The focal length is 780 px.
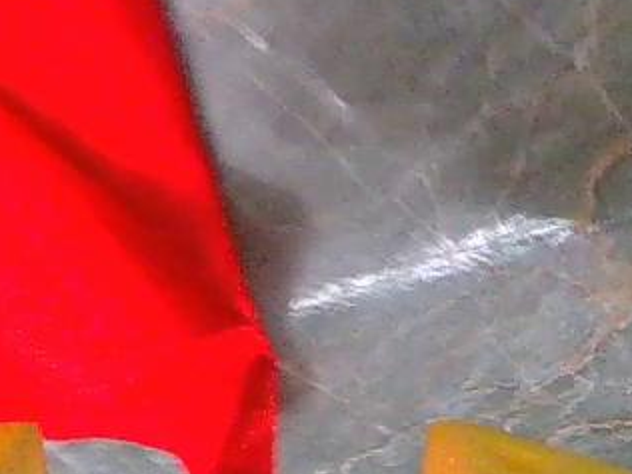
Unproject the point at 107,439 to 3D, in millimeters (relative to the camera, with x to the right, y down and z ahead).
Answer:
(-45, 44, 170)

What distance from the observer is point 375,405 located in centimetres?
14.4

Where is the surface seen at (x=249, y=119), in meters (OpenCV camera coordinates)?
(-0.011, -0.019, 0.121)

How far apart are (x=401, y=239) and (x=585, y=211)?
0.03 meters

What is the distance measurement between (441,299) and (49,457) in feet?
0.34

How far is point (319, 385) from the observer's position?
14.5 cm

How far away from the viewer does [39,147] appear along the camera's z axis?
0.426ft

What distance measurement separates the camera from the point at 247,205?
0.13 meters

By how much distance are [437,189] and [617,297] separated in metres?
0.03

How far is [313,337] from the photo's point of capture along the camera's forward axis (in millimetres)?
140

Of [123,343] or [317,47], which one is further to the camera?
[123,343]

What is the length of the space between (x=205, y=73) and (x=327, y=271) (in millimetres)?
39

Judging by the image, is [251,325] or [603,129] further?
[251,325]

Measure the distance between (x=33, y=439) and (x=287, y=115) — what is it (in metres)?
0.06

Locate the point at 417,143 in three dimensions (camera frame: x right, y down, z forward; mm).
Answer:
(15, -14, 116)

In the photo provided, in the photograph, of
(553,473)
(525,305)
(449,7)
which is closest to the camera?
(553,473)

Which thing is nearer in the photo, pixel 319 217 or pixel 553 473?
pixel 553 473

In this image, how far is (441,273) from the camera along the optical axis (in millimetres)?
127

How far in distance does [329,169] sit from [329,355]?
0.04 m

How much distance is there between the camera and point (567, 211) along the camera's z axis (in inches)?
4.56

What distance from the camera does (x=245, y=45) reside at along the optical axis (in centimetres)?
11.5

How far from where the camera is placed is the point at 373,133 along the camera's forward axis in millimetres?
117

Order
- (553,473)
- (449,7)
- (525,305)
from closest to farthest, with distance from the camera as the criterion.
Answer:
(553,473), (449,7), (525,305)
